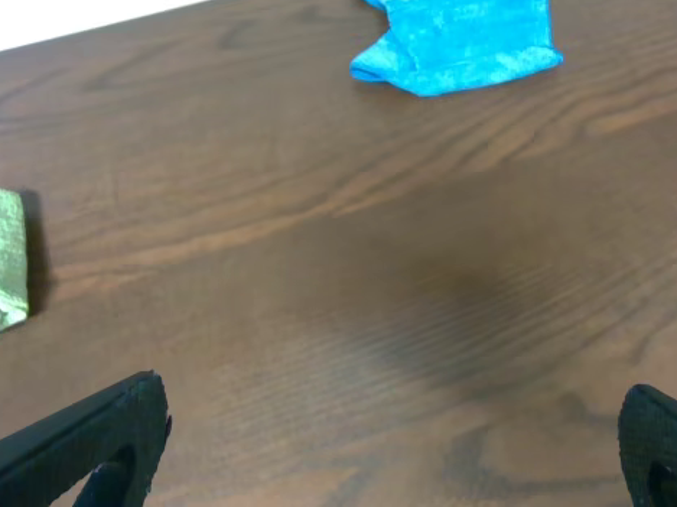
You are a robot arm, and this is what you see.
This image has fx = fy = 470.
fingertips to the cloth near [468, 39], forward component along the gripper's axis only (centimeters)? Number only.
40.5
What lateral correction lines the TCP up with the cloth near [468, 39] (centimeters)?
right 6.9
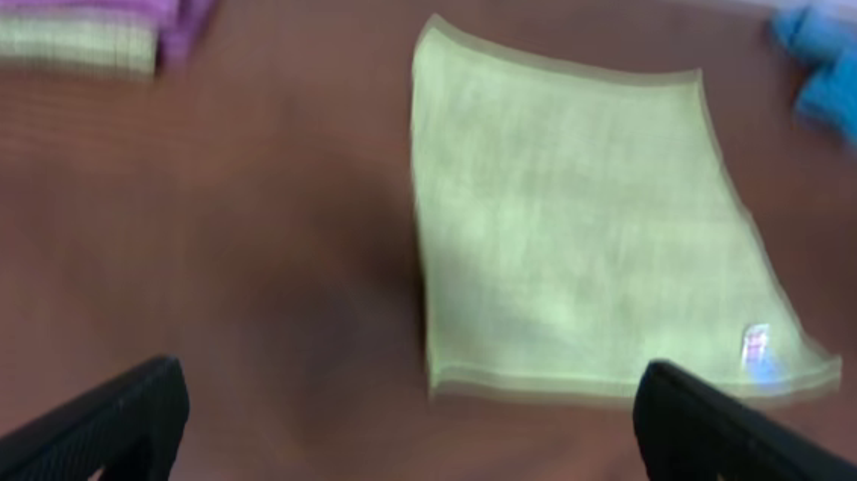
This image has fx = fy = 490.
fingertips to the cloth near [600, 274], forward component along the gripper's axis only (centimeters)? Number only.
23.2
What lateral correction lines the TCP up with the cloth near [600, 274] (centimeters)?
right 14.3
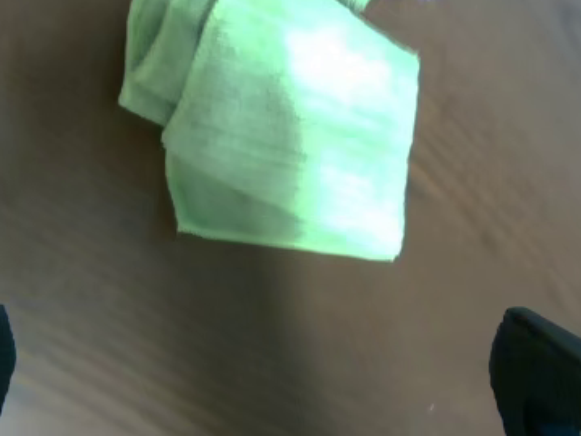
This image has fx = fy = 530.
fingertips to the green cloth near [277, 88], forward component along the gripper's axis only (centimeters)? Number only.
15.1
What lateral correction lines the TCP up with the green cloth near [277, 88] (centimeters)?
right 1.4
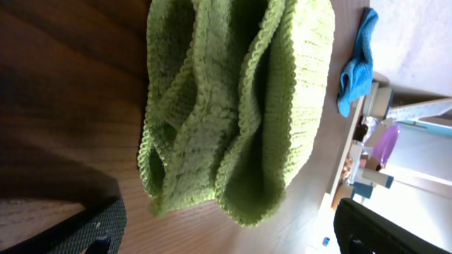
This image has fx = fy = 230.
fingertips to the green cloth near [239, 74], forward component along the gripper's axis only (centimeters)? Number only.
0.6
What lateral correction lines the TCP up with the green cloth near [239, 74] (centimeters)?
right 0.5
